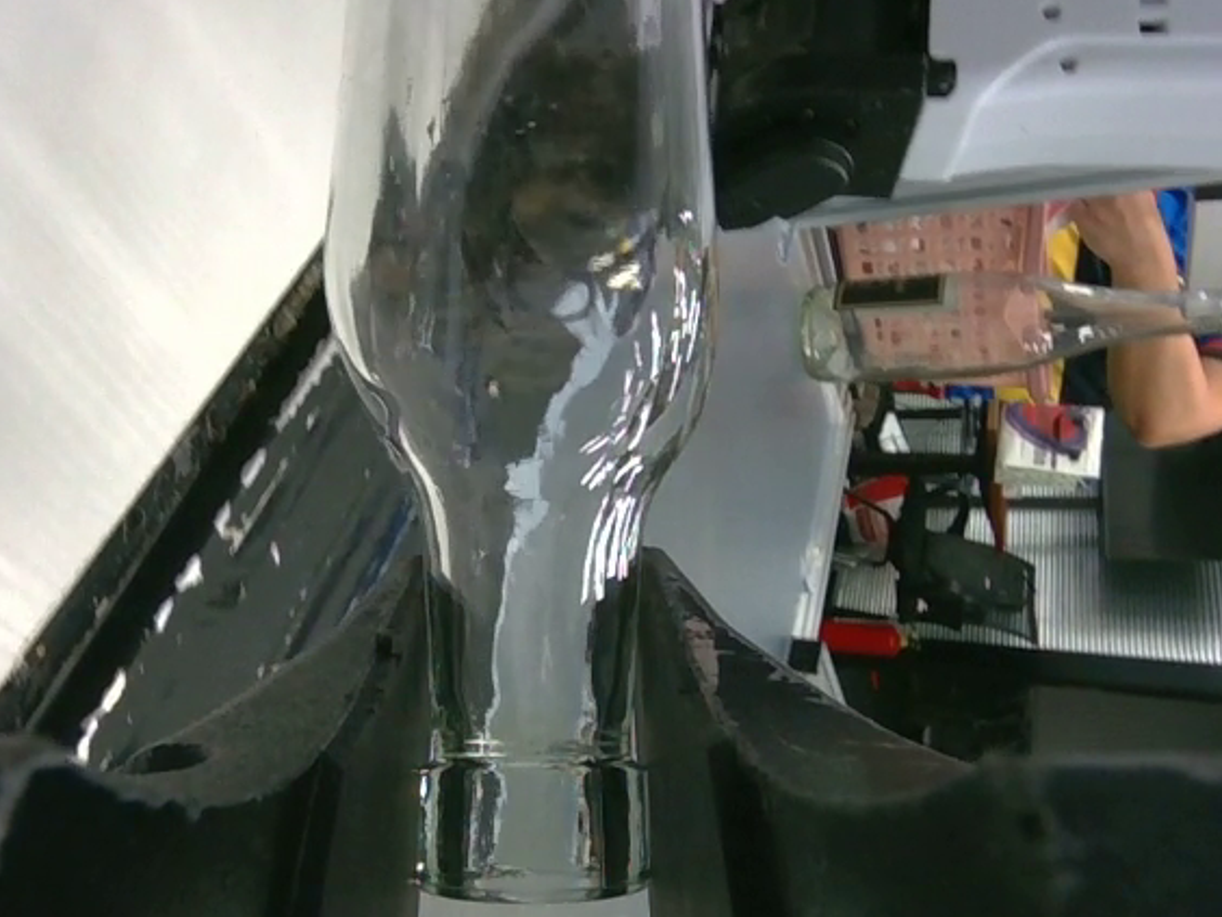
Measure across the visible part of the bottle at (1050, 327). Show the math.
Physical span ~ 6.3 cm
Edges: (1049, 278), (1052, 360)
Span in the image = sqrt((1052 - 1049)**2 + (360 - 278)**2) = 82 px
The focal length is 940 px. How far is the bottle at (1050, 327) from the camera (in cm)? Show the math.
Depth = focal length * physical span / span in the image = 940 * 6.3 / 82 = 72.2 cm
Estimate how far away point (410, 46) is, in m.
0.12
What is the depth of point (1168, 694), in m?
3.67
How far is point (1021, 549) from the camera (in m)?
4.09
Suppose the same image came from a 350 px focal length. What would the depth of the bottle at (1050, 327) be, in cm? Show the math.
Depth = focal length * physical span / span in the image = 350 * 6.3 / 82 = 26.9 cm
